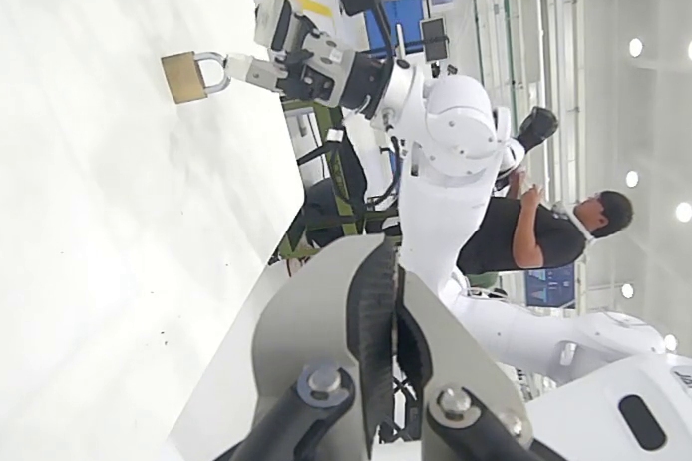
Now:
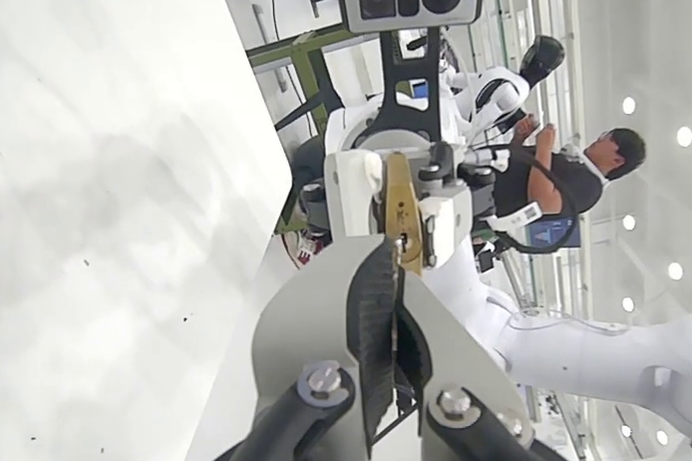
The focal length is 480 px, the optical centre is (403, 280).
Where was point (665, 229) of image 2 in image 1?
[662, 299]
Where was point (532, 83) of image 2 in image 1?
[528, 147]
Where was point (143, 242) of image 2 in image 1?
[208, 214]
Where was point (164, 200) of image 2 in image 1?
[222, 191]
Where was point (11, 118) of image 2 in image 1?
[153, 127]
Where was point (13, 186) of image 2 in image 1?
[152, 164]
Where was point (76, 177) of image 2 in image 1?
[179, 166]
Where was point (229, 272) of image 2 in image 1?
[256, 250]
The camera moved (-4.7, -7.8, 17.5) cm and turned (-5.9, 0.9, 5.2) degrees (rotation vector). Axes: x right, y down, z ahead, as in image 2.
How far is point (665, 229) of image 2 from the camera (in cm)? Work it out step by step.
In image 1: (662, 299)
Lens distortion: small
Without the rotation = (662, 299) rotated by (5.9, -0.9, -5.2) degrees = (652, 226)
Disparity in x = 652 - 665 = -13 px
Pixels from centre = 652 - 403 = 249 px
Depth = (focal length * move right - pixels from centre * move ahead) / disparity = (480 * (-4.7) - 249 * 17.5) / (-13) = (-2256 - 4357.5) / (-13) = -6613.5 / (-13) = 508.7 cm
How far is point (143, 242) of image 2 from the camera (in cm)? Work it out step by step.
In image 1: (208, 214)
Lens distortion: small
Without the rotation = (208, 214) rotated by (5.9, -0.9, -5.2) degrees = (188, 181)
Disparity in y = 181 - 242 = -61 px
Pixels from centre = 181 - 280 = -99 px
Depth = (focal length * move down - pixels from centre * move ahead) / disparity = (480 * (-7.8) - (-99) * 17.5) / (-61) = (-3744 - (-1732.5)) / (-61) = -2011.5 / (-61) = 33.0 cm
